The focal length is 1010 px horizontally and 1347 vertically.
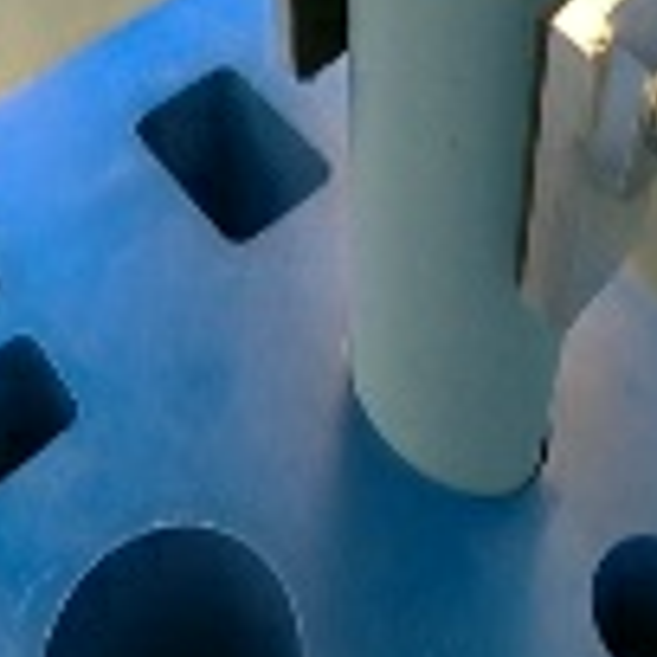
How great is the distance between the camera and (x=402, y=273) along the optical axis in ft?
0.51

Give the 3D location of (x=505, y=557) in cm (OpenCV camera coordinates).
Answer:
(3.1, 3.0, 17.6)

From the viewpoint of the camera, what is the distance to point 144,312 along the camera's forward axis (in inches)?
8.20

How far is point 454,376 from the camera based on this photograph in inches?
6.47

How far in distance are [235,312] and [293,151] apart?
0.150 feet

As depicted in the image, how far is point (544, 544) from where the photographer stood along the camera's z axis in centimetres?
17.7

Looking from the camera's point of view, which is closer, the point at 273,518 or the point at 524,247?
the point at 524,247

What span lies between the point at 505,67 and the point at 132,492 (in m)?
0.10

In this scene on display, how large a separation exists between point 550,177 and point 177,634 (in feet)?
0.37

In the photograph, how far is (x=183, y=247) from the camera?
0.713 feet

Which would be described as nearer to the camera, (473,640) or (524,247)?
(524,247)

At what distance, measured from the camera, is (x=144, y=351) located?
0.20 meters

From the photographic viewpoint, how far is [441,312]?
15.6cm

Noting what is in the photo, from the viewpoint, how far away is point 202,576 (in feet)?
0.62

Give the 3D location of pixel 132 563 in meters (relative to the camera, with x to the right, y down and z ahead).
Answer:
(-0.035, 0.032, 0.184)

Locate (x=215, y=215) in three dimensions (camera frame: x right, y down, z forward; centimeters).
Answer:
(-3.0, -2.3, 27.5)

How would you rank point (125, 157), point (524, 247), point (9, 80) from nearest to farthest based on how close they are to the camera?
point (524, 247)
point (125, 157)
point (9, 80)

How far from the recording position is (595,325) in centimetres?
20.2

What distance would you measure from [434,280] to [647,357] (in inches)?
2.60

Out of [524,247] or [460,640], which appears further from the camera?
[460,640]

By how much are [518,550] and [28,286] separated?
109 millimetres

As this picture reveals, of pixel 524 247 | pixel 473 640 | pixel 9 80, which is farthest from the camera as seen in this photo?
pixel 9 80
